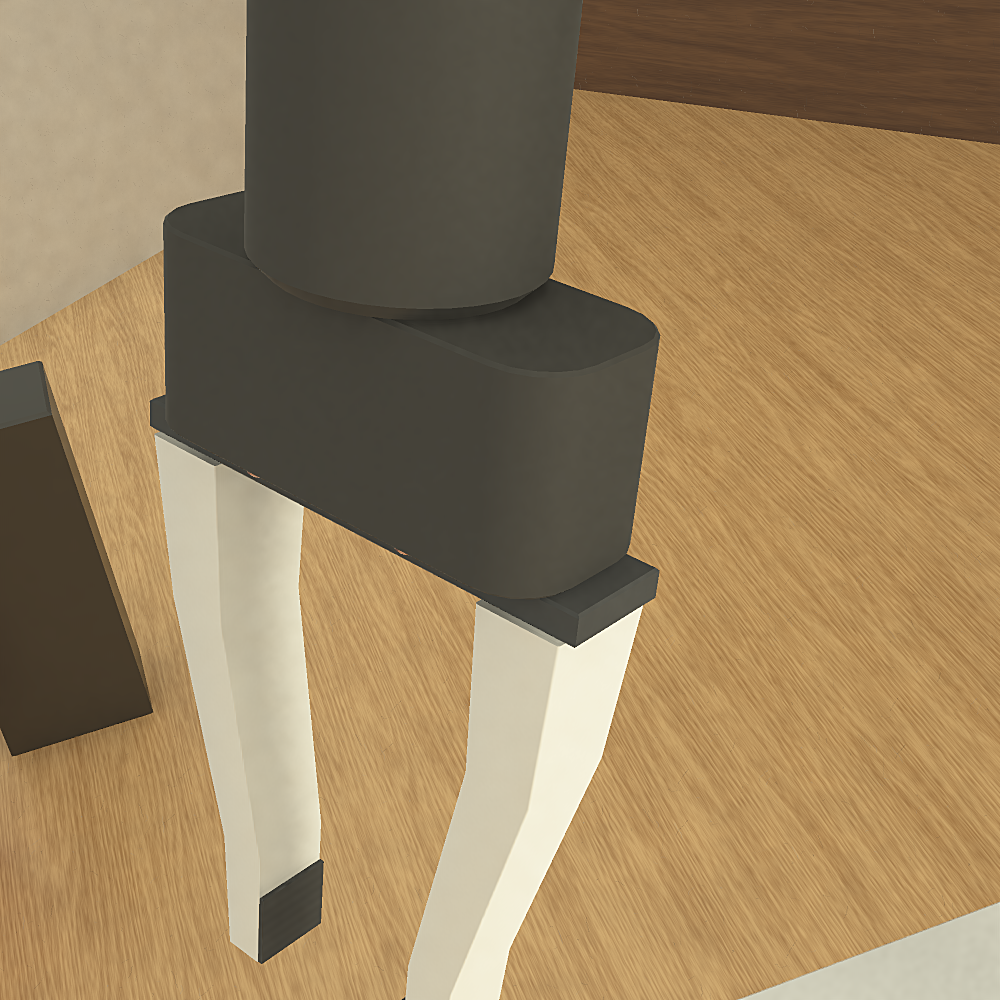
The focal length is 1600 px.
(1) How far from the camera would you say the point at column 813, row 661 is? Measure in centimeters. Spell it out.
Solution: One hundred eighty-four centimetres
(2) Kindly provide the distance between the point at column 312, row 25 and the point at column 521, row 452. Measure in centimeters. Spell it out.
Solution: Six centimetres
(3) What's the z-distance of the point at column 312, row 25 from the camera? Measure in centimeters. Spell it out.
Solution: Twenty-one centimetres
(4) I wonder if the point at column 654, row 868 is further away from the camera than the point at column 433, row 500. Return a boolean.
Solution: True
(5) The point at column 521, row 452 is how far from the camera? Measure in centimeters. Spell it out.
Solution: Twenty-three centimetres
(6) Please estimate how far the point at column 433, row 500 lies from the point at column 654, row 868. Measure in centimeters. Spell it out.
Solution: One hundred forty-four centimetres
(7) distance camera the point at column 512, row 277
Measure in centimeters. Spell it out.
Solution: Twenty-three centimetres
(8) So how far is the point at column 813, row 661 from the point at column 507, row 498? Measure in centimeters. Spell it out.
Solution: One hundred sixty-seven centimetres
